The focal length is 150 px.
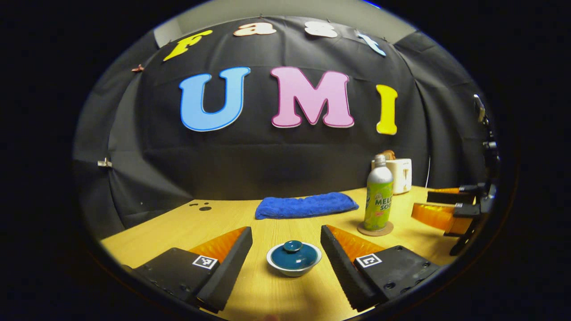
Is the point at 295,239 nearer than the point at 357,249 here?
No

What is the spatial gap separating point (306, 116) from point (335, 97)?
0.572 feet

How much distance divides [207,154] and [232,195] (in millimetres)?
234

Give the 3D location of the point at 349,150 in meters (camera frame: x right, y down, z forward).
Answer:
(0.305, -0.068, 0.615)

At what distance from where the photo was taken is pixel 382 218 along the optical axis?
241mm

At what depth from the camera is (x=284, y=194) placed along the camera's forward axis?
2.062ft

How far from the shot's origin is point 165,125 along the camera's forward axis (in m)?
0.47

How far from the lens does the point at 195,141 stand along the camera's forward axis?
0.52 m

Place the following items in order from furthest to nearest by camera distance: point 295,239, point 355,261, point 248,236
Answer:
1. point 295,239
2. point 248,236
3. point 355,261

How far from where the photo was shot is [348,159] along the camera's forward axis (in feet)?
2.05

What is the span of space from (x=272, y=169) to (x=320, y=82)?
1.593 feet

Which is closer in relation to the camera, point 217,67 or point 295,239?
point 295,239

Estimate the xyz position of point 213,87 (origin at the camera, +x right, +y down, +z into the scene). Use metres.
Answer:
(-0.306, -0.371, 0.472)

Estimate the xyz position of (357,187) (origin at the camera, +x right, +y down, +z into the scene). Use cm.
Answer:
(37.6, 13.8, 66.5)

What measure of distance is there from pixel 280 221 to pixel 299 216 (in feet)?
0.21

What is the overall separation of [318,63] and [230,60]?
1.373 ft

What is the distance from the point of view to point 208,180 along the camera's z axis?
1.877 feet

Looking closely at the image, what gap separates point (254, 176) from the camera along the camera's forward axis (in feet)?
1.95

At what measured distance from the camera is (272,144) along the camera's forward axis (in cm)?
56.9

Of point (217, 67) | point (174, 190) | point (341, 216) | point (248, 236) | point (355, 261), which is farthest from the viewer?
point (174, 190)

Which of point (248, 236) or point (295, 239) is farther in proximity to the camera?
point (295, 239)

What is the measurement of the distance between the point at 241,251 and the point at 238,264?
1.6 cm

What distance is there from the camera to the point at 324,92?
0.53 meters
